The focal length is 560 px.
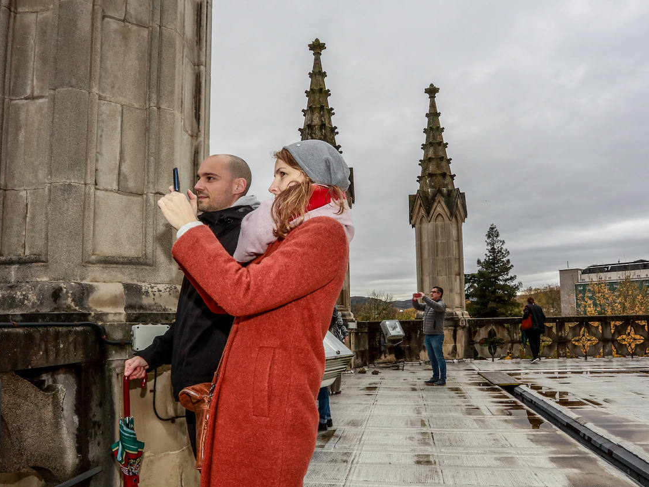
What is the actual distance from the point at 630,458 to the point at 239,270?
4001 millimetres

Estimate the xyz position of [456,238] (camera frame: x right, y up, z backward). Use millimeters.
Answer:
(3277, 122, -14145)

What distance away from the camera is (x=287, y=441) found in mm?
1418

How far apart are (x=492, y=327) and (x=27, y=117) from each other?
1352 cm

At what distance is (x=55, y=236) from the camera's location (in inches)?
100

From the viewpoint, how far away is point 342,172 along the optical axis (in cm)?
167

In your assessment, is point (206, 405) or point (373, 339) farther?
point (373, 339)

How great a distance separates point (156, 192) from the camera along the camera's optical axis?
113 inches

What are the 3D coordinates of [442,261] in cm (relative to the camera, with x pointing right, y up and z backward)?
(292, -46, -1402)

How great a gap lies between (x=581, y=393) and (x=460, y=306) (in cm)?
620

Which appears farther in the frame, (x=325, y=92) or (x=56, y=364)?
(x=325, y=92)

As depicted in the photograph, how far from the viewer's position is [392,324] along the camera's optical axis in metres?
11.6

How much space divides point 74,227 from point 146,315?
54cm

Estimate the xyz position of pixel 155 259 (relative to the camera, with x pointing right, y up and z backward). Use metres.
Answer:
(-0.88, -0.08, -2.86)

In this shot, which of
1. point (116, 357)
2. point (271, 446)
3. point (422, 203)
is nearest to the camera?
point (271, 446)

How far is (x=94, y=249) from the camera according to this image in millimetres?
2654

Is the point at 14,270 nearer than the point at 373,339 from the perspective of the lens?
Yes

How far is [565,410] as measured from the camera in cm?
614

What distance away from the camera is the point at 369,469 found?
13.7ft

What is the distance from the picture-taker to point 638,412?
20.6 ft

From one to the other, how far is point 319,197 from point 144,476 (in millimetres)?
1778

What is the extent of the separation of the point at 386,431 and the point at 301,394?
4384 millimetres

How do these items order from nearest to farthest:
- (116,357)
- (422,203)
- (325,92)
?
1. (116,357)
2. (325,92)
3. (422,203)
